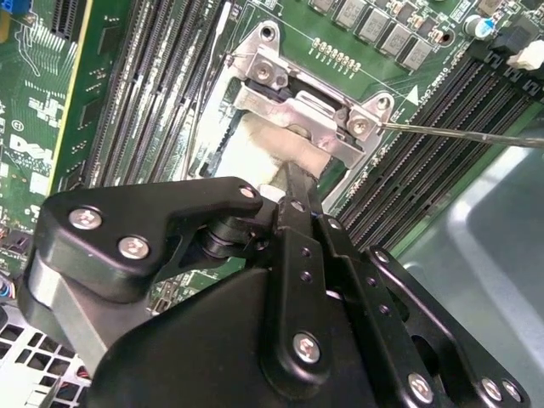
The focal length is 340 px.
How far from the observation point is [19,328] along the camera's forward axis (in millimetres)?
243

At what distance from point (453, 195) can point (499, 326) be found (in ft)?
0.217

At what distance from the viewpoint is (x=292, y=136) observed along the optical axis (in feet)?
0.481

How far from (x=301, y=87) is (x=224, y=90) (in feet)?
0.106

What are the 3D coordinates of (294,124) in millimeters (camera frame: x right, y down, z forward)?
(10, -33, 144)

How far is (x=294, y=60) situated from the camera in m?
0.137

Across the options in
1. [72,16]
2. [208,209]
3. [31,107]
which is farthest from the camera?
[31,107]

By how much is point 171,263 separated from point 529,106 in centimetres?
15.9

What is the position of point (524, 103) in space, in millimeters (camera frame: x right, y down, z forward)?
(108, -42, 142)

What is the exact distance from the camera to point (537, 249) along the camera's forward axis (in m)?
0.129

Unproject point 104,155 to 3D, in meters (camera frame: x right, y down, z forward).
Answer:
(-0.079, -0.022, 0.159)

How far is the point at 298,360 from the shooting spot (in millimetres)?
61

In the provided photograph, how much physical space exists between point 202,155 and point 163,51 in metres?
0.046

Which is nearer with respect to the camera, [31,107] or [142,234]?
[142,234]

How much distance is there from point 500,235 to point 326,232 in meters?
0.084

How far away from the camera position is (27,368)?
0.227 m

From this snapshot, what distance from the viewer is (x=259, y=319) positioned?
75 millimetres

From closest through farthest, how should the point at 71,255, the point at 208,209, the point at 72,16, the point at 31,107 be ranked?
1. the point at 71,255
2. the point at 208,209
3. the point at 72,16
4. the point at 31,107

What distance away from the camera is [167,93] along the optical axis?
14.4 centimetres

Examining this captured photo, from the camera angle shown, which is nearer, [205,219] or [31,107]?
[205,219]

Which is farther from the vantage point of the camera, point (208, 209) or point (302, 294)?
point (208, 209)

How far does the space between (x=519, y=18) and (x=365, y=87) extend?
61 millimetres

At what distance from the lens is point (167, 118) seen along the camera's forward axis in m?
0.149
